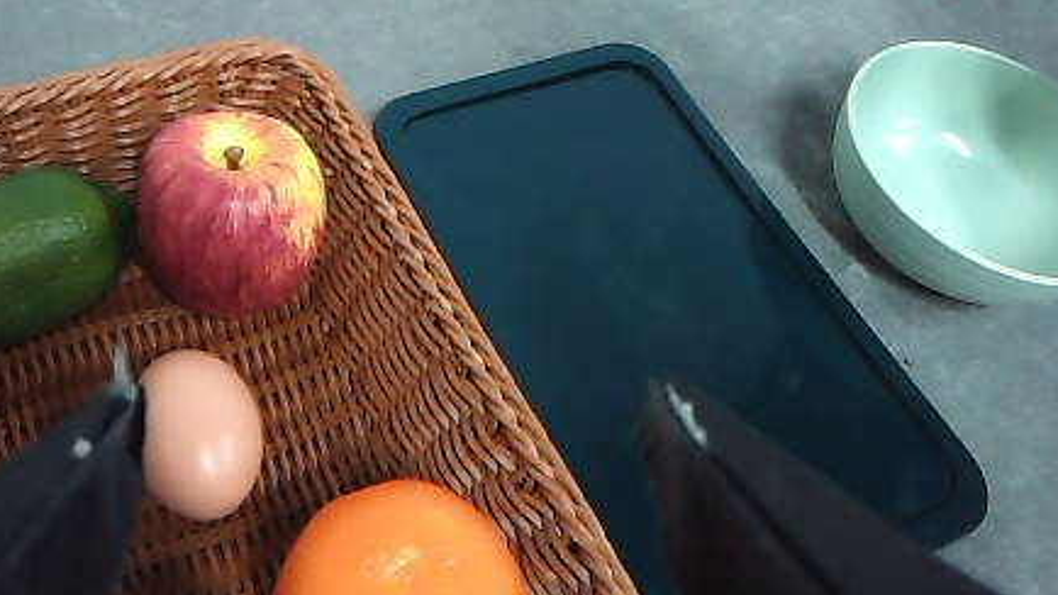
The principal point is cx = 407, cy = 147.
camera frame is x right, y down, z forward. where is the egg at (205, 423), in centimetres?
(-6.6, 9.1, 36.6)
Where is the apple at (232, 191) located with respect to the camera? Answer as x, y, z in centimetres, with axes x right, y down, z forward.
(-6.1, 1.6, 38.7)
